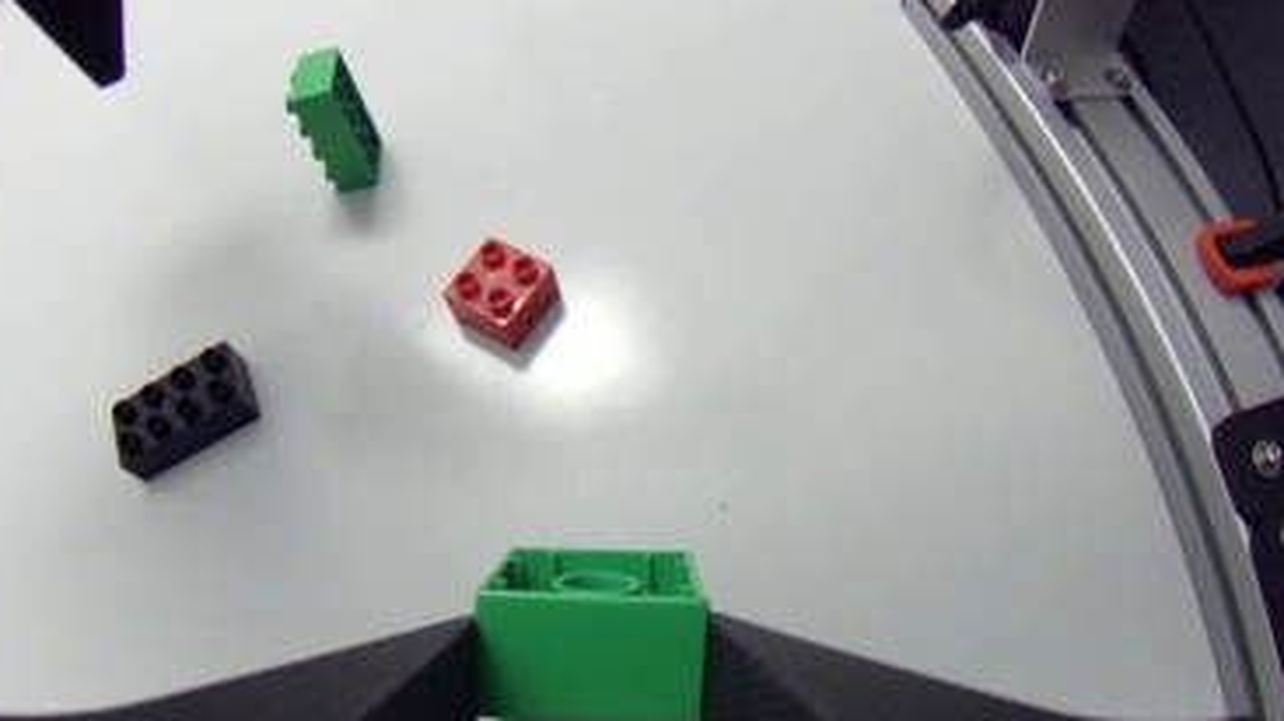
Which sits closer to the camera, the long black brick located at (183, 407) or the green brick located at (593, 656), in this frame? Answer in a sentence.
Comparing the long black brick located at (183, 407) and the green brick located at (593, 656), the smaller distance from the camera belongs to the green brick.
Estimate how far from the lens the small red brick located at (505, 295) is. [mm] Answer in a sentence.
From the viewpoint of this photo, the small red brick located at (505, 295) is 294 mm away.
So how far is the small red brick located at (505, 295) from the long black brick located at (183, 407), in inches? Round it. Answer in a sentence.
distance from the small red brick located at (505, 295) to the long black brick located at (183, 407) is roughly 6 in
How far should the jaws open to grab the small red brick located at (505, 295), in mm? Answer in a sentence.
The span of the small red brick located at (505, 295) from edge to edge is 39 mm.
